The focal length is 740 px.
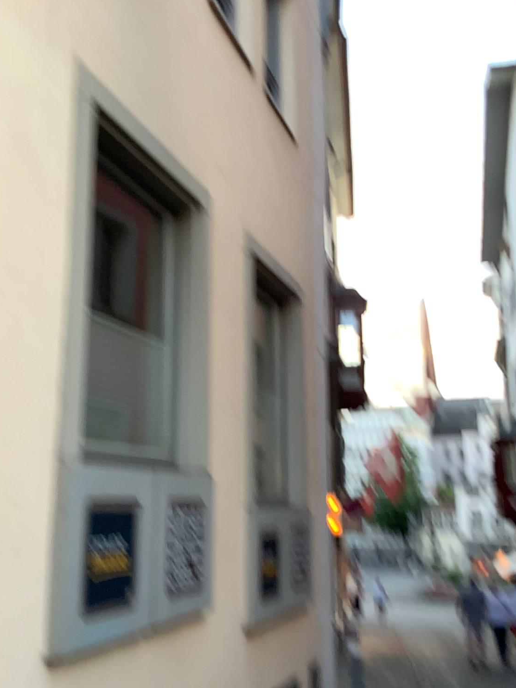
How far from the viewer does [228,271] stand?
4695 mm

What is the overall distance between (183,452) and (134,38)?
2.17m

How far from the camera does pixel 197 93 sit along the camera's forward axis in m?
4.47

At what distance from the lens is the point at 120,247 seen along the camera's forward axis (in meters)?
3.93

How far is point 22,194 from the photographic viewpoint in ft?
9.01

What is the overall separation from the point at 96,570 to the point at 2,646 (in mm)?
543

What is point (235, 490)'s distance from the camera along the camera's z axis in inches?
180

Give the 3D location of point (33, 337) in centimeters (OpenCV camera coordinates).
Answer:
(-83, -2, 276)

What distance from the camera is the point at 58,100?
3.02 m

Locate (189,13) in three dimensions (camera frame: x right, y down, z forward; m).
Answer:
(-0.41, -2.01, 4.51)

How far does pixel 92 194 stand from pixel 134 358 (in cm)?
87

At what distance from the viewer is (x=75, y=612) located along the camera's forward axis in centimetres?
281

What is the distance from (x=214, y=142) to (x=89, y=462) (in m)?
2.42

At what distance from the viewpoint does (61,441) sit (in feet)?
9.28

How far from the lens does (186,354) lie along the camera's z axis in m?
4.16

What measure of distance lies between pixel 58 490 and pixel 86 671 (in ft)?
2.48

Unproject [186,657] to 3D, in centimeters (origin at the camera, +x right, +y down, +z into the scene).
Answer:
(-37, 161, 379)
